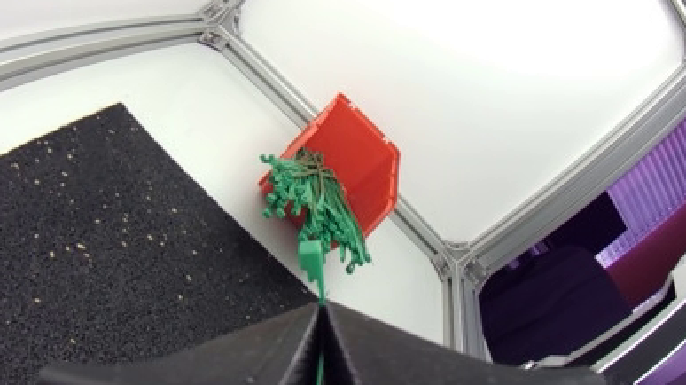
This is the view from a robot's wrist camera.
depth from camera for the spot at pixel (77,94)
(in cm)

37.6 cm

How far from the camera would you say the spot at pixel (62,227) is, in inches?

10.5 in

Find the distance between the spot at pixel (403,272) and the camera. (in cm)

69.4 cm

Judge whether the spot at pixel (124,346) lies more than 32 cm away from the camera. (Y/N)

N

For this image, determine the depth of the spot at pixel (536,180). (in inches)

29.8 in

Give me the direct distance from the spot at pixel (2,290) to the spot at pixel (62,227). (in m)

0.080 m

